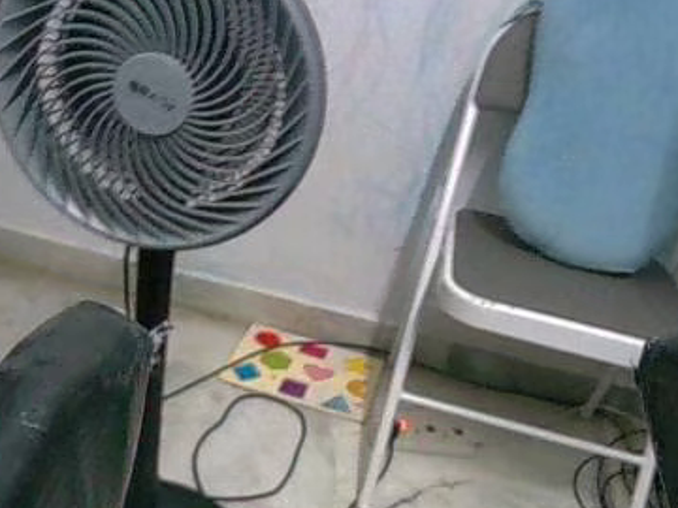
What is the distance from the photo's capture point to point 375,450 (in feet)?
3.638

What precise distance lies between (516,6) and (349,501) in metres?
0.805

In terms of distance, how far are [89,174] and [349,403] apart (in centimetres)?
79.5

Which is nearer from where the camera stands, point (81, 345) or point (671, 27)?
point (81, 345)

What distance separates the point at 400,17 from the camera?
4.077ft

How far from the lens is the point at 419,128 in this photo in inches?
51.23

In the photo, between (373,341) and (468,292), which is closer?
(468,292)

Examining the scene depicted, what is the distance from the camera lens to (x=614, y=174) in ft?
3.562

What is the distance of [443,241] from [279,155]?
0.569 m

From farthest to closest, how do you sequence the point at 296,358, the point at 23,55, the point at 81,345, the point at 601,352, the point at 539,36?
the point at 296,358 > the point at 539,36 > the point at 601,352 > the point at 23,55 > the point at 81,345

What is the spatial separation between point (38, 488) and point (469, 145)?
1.204 m

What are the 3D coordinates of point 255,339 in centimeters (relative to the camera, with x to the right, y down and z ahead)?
(-15.8, 16.3, 142.9)

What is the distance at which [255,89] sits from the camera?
601 millimetres

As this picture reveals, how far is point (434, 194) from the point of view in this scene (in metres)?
1.340

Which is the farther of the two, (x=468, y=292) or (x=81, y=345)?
(x=468, y=292)

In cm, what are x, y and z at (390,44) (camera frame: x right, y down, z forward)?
(8.4, -33.8, 126.0)

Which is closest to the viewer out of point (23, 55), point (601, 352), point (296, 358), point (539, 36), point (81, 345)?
point (81, 345)

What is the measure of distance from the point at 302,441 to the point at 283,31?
77.9 centimetres

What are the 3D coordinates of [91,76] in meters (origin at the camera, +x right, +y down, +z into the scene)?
(-0.190, -0.136, 0.593)

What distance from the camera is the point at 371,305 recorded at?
4.706 feet

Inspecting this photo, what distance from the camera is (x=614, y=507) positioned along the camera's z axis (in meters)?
1.205

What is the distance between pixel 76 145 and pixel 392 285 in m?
0.870

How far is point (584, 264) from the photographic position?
1.097 meters
